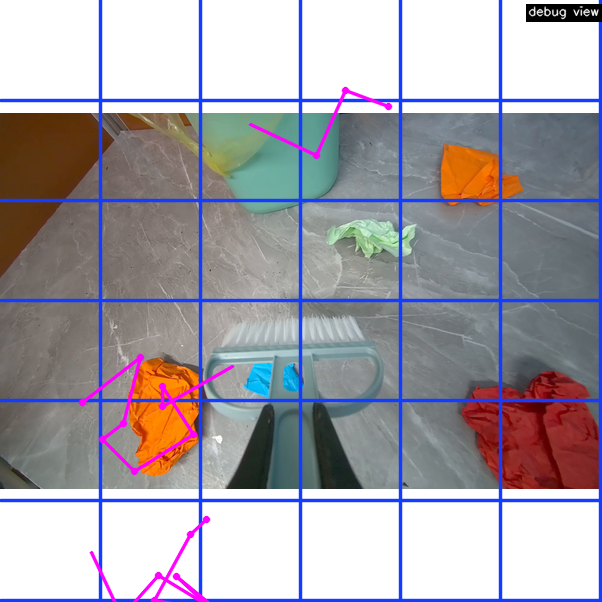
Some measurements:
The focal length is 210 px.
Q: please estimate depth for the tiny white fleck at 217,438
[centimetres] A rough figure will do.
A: Maybe 24 cm.
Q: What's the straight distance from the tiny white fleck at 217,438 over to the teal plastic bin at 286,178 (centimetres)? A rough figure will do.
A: Best guess: 33 cm.
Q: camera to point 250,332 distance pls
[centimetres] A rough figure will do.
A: It's 13 cm away.
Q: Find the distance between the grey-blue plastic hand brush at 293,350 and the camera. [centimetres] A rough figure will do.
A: It's about 12 cm away.
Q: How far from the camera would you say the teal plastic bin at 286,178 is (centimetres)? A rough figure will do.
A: It's 31 cm away.
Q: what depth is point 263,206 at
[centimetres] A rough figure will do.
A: Approximately 35 cm.
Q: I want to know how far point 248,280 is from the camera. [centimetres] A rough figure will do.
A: It's roughly 32 cm from the lens.
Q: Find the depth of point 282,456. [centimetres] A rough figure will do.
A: It's 7 cm away.
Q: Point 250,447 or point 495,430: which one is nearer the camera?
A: That's point 250,447.
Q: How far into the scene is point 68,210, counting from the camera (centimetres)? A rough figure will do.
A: I'd estimate 52 cm.
